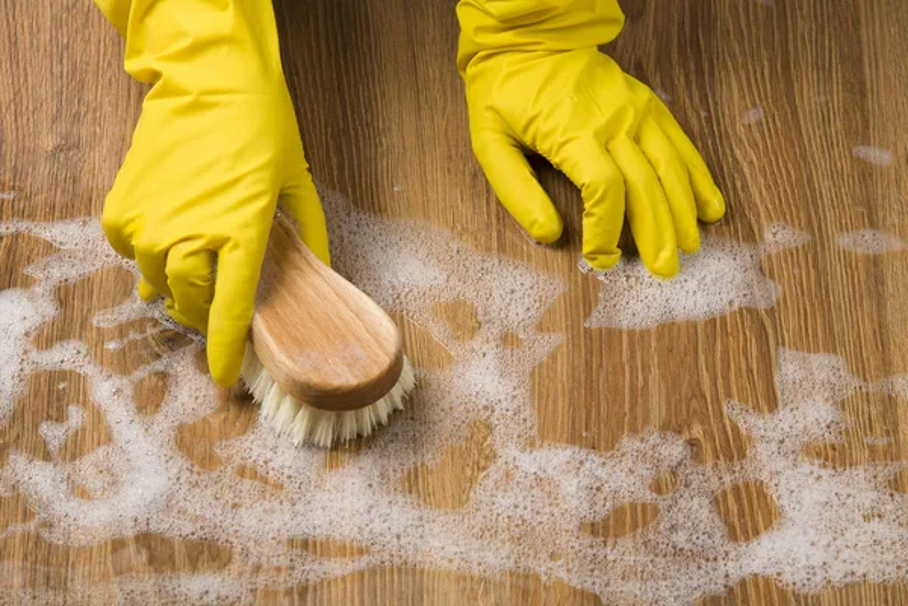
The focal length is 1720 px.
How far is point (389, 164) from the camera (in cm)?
102.9
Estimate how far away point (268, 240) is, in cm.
91.4
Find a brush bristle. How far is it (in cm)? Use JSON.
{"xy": [315, 417], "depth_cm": 92.1}
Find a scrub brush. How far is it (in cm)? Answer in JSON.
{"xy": [321, 349], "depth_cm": 87.4}
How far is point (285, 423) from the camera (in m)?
0.934
